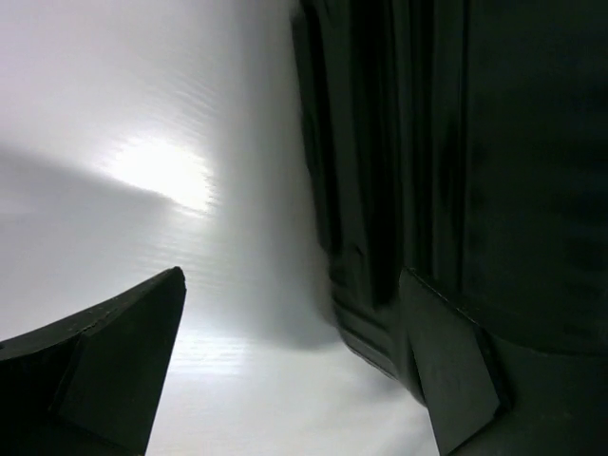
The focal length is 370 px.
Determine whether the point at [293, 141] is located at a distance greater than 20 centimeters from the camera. yes
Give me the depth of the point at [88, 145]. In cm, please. 19.2 centimeters
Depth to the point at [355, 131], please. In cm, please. 22.4 centimeters
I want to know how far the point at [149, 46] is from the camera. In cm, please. 20.0 centimeters
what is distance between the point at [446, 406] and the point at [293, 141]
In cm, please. 20.6 centimeters
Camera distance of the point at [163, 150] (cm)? 21.3 centimeters
